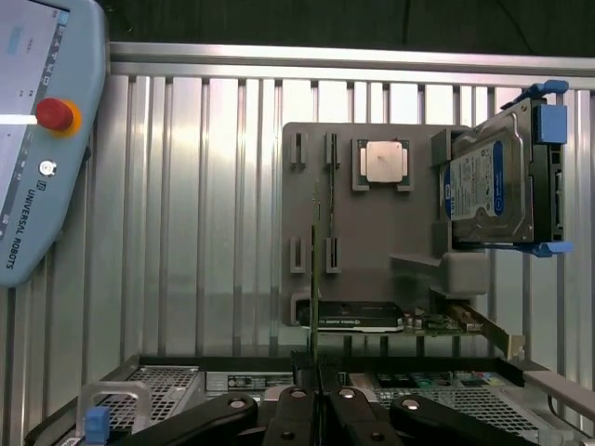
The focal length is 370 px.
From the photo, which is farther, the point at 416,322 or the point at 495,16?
the point at 495,16

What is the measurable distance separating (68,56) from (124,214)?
163 mm

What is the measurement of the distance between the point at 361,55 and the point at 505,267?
28.5cm

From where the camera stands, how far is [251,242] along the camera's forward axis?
1.295 feet

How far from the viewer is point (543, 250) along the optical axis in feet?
0.791

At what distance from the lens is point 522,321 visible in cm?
40.2

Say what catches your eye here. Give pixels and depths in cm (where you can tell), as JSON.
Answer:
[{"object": "silver CPU", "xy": [381, 161], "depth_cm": 37.9}, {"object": "graphics card", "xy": [358, 317], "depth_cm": 31.6}, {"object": "ram", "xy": [315, 269]}, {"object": "teach pendant", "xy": [37, 139], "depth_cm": 35.3}, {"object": "tray", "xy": [372, 242], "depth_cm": 38.9}, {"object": "hard drive", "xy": [493, 181], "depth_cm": 28.9}]

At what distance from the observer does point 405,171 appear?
15.00 inches

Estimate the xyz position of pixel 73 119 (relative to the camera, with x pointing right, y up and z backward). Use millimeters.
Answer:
(-216, 105, -351)

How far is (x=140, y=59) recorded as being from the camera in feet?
1.311

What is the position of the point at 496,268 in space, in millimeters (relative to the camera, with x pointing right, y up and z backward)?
(222, -45, -403)

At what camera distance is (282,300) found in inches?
15.40

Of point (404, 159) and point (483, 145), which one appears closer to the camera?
point (483, 145)

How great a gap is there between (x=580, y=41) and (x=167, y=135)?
5.231ft

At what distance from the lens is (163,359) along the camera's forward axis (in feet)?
1.246

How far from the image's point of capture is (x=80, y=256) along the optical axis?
386mm

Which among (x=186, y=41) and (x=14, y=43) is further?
(x=186, y=41)

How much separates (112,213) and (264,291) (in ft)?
0.598
